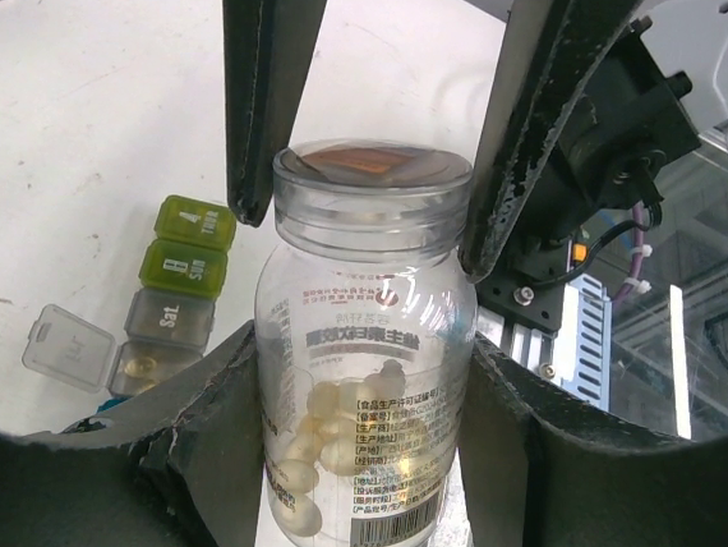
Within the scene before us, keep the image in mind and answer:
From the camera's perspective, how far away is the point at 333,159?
95 mm

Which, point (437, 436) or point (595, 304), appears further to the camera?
point (595, 304)

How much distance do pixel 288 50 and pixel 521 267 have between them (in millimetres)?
303

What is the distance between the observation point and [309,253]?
9.1 centimetres

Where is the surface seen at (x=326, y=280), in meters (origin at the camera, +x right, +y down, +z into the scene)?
(-0.007, 0.001, 0.092)

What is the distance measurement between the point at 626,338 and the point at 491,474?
1.094 ft

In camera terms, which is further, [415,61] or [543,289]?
[415,61]

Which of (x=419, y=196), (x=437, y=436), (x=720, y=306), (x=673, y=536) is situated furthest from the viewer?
(x=720, y=306)

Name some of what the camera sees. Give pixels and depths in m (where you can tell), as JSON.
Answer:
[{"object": "clear bottle", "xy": [364, 384]}, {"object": "containers", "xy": [179, 274], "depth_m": 0.257}]

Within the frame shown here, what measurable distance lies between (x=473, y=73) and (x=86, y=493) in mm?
490

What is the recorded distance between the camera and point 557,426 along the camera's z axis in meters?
0.07

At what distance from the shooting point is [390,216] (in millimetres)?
84

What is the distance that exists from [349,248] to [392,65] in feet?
1.29

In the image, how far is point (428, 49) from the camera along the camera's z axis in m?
0.47

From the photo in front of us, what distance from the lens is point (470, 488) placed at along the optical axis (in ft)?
0.38

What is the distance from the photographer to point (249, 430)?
0.361ft

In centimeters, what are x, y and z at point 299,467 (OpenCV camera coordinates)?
(-1.4, 4.2, 10.9)

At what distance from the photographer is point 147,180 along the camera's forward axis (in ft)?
1.00
